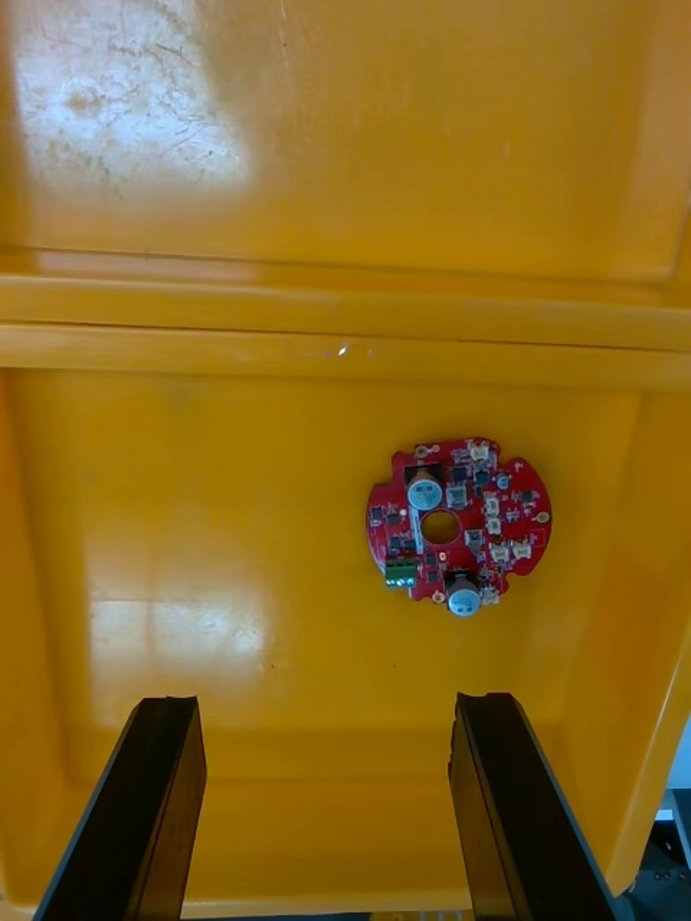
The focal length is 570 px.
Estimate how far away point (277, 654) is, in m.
0.32
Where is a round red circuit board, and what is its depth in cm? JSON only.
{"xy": [459, 525], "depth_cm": 28.2}
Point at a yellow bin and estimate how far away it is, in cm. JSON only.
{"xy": [216, 289], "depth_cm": 18.5}
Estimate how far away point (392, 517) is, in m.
0.28
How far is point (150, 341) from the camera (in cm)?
18.9
